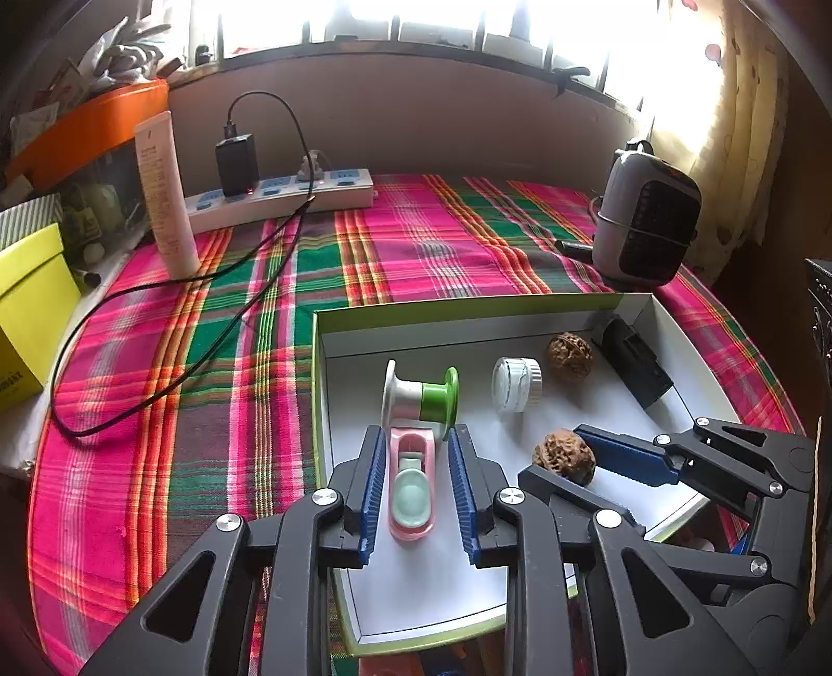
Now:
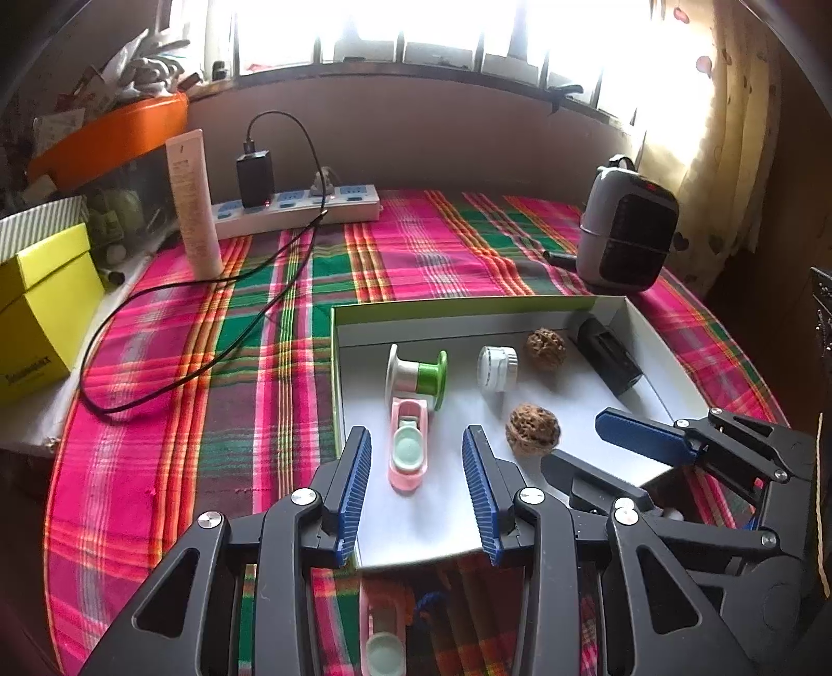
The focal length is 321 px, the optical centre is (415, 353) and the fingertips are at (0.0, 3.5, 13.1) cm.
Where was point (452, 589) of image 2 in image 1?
[468, 662]
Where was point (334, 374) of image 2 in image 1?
[316, 394]
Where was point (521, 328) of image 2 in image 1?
[538, 331]
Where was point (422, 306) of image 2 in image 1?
[424, 308]
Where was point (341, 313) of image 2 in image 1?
[327, 319]
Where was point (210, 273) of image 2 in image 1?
[185, 271]
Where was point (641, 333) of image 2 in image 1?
[670, 334]
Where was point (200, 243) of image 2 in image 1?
[172, 237]
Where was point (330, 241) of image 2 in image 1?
[318, 230]
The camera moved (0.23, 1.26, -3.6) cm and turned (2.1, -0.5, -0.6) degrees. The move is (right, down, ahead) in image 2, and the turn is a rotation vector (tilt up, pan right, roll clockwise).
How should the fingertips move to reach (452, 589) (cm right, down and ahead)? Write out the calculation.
In image 1: (468, 662)
Lens distortion: too large to triangulate
Depth by eye ≈ 11.7 cm
Right of the camera ≈ 1.7 cm
Down from the camera ≈ 10.8 cm
Offset = (right, down, depth) − fingertips = (1.7, 10.8, 11.7) − (0.0, 3.5, 13.1) = (1.7, 7.3, -1.4) cm
Would the fingertips close on that exact spot? no
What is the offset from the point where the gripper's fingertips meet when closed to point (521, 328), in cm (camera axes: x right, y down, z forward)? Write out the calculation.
In image 1: (538, 331)
Lens distortion: too large to triangulate
Depth by eye ≈ 23.4 cm
Right of the camera ≈ 8.0 cm
Down from the camera ≈ -1.9 cm
Offset = (right, down, depth) − fingertips = (8.0, -1.9, 23.4) − (0.0, 3.5, 13.1) = (8.0, -5.4, 10.3) cm
Would the fingertips close on that exact spot? no
